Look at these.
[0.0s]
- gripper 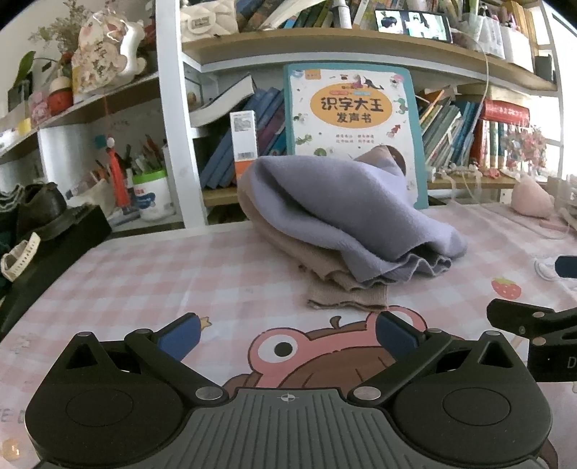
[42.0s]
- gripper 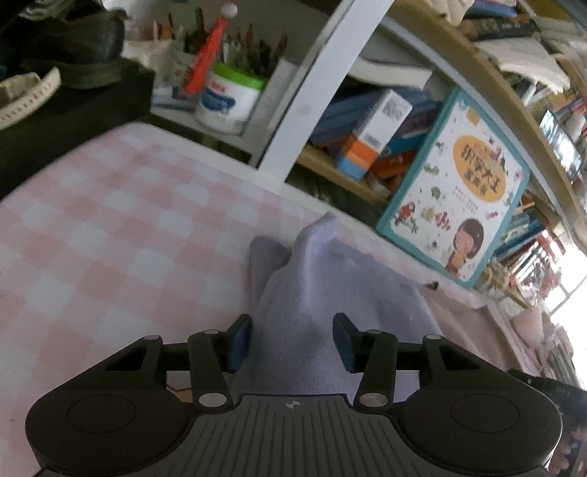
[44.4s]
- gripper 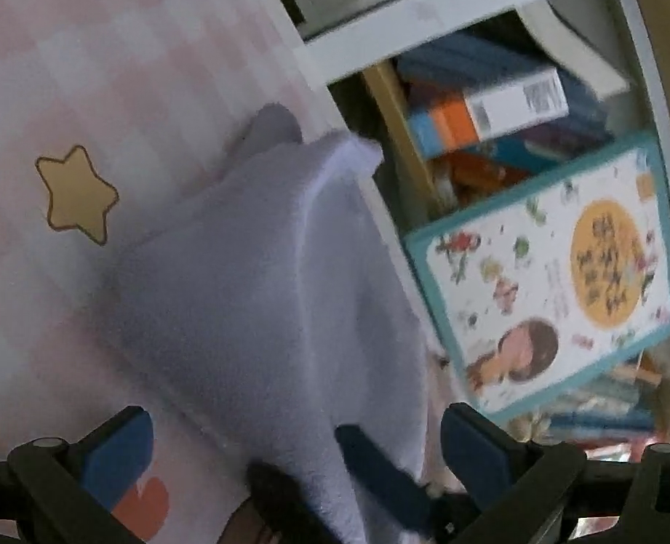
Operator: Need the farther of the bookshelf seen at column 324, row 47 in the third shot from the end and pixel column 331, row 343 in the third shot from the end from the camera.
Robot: the bookshelf seen at column 324, row 47 in the third shot from the end
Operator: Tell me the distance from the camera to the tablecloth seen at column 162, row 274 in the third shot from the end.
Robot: 12.3 inches
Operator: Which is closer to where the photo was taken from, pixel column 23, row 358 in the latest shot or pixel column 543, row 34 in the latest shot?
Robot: pixel column 23, row 358 in the latest shot
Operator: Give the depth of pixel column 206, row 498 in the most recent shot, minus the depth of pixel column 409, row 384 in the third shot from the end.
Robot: 4.4 inches
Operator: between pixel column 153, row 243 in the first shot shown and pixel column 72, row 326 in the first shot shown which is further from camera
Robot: pixel column 153, row 243 in the first shot shown
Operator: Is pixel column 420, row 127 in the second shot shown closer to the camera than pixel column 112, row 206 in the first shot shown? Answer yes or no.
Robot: yes
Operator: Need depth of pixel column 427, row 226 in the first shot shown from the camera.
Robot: 9.1 inches
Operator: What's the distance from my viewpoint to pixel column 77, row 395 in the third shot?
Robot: 5.5 inches
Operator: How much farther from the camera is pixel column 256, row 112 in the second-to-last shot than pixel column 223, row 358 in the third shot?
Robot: 8.6 inches
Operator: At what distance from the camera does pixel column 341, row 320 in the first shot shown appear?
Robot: 8.5 inches
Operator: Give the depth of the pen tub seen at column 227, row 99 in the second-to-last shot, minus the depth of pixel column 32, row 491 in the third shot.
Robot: 10.9 inches
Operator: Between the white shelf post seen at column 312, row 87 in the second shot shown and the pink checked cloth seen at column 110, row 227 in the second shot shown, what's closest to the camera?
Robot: the pink checked cloth
